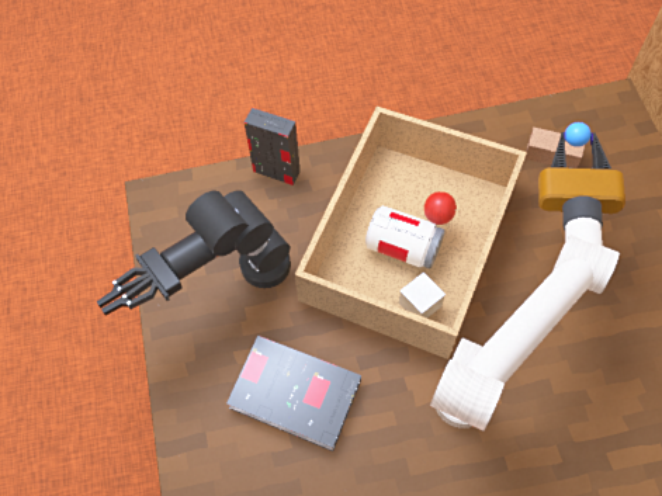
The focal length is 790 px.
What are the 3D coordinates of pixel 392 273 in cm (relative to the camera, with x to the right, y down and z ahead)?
(11.9, 4.9, 154.1)

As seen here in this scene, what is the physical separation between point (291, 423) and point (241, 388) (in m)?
0.112

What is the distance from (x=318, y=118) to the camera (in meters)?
2.535

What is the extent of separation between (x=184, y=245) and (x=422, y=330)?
0.443m

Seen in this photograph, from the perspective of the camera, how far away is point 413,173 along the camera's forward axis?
64.71 inches

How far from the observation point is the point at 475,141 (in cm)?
153.6

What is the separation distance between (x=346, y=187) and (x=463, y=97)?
3.833 feet

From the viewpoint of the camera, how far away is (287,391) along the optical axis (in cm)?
140.5

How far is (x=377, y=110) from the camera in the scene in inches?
61.98

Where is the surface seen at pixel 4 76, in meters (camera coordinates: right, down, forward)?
(-1.133, -0.598, 2.645)

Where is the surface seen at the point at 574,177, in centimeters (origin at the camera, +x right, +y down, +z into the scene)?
(40.4, -11.7, 135.8)

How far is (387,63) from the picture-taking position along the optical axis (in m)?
2.630

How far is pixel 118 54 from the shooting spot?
8.788ft

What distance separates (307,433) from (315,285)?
0.260 m

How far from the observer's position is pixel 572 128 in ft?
4.672

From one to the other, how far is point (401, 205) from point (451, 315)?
25.2 centimetres

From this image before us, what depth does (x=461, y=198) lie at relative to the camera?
1.614 metres
